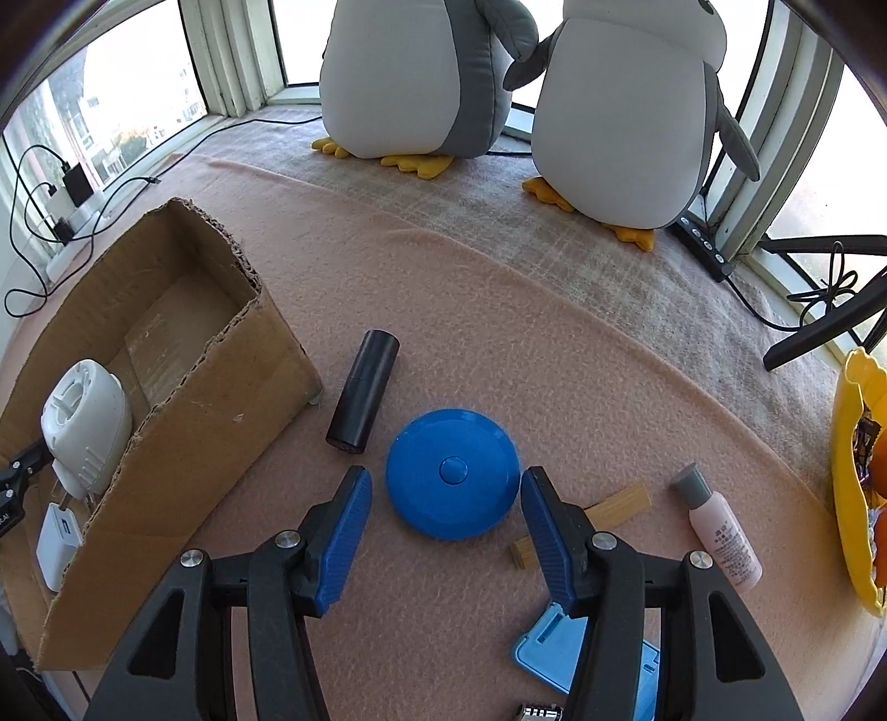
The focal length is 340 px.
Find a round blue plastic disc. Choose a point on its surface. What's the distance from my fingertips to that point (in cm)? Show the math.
Where the fingertips would meet: at (448, 479), depth ≈ 12.9 cm
Round blue plastic disc: at (454, 469), depth ≈ 12.1 cm
Ahead = object depth − fingertip depth = 12.1 − 12.9 = -0.8 cm
Right of the fingertips ≈ 0.2 cm
Down from the fingertips ≈ -0.6 cm
Straight-line distance = √(ahead² + right² + down²) = √((-0.8)² + 0.2² + (-0.6)²) = 1.0 cm
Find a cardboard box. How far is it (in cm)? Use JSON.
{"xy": [173, 309], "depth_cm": 16.8}
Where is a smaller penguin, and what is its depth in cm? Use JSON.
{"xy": [414, 94], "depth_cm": 18.0}
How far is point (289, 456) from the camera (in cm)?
13.6
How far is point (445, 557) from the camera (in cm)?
12.0
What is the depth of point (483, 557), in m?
0.119
